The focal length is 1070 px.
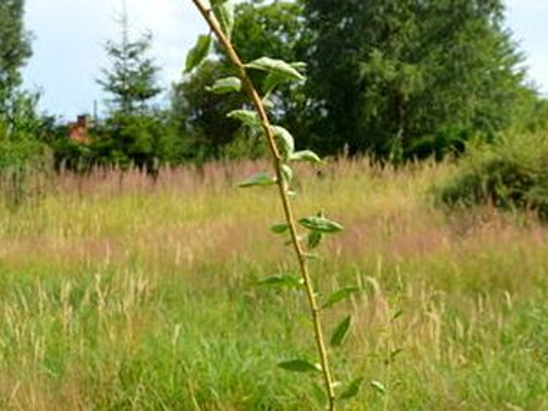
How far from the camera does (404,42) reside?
22.3 m

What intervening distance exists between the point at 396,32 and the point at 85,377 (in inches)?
812

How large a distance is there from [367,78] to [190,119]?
5.44 metres

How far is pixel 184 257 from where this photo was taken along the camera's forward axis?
4.54 metres

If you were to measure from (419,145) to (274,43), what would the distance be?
7.89 m

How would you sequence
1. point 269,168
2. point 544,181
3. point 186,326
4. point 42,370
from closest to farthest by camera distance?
point 42,370 < point 186,326 < point 544,181 < point 269,168

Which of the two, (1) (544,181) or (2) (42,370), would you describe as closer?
(2) (42,370)

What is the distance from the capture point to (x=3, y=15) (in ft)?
95.7

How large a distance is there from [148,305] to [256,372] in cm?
98

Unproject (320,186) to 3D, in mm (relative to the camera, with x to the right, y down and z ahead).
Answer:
(373, -160, 8888)

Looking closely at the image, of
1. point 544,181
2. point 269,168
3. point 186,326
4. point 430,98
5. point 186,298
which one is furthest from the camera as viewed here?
point 430,98

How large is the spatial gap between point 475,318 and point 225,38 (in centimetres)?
240

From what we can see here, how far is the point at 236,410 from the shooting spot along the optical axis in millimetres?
2237

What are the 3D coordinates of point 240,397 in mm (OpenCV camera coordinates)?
(-71, 407, 2278)

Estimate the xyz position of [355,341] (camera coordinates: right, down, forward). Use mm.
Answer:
(197, 330, 2629)

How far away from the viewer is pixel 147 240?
5.22 m

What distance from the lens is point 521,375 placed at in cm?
246

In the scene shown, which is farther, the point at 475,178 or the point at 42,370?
the point at 475,178

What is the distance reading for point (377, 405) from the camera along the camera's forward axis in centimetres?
208

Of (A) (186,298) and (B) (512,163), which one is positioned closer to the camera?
(A) (186,298)

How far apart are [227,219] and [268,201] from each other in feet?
4.22

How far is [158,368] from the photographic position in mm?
2440

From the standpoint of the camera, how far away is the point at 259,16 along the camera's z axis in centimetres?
2608
